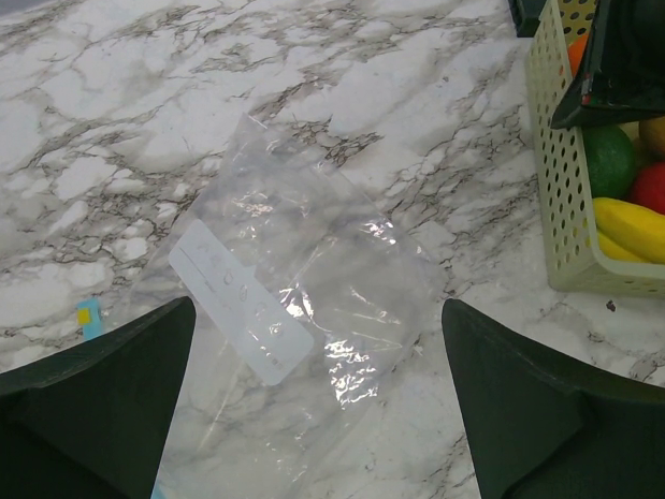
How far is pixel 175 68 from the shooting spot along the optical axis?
0.459m

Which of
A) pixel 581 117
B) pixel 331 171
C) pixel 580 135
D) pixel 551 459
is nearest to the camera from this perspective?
pixel 551 459

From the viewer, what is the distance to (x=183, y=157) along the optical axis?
16.34 inches

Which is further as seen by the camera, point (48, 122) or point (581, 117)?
point (48, 122)

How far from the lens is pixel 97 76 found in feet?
1.495

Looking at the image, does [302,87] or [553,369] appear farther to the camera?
[302,87]

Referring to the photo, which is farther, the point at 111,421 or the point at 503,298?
the point at 503,298

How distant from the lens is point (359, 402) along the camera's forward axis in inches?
12.88

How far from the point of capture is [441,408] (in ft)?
1.068

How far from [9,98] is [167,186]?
212 mm

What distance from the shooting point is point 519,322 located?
0.351 meters

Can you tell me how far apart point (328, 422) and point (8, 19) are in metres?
0.568

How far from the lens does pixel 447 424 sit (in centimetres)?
32.1

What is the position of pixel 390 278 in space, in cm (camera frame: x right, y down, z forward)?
(5.1, 2.5, 36.6)

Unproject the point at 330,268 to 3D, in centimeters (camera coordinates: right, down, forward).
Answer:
(-0.2, 1.7, 37.0)

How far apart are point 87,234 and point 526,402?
0.401 meters

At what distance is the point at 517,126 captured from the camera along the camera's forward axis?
0.428 metres

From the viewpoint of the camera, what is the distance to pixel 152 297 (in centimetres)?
36.0

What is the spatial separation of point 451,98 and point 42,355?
0.450 metres

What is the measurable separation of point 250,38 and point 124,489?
0.481 metres

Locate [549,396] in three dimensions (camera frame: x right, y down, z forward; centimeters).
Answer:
(3.9, 2.7, 7.5)

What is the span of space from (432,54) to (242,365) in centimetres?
38.2

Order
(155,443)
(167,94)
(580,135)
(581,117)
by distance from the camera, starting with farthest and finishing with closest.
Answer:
1. (167,94)
2. (580,135)
3. (581,117)
4. (155,443)
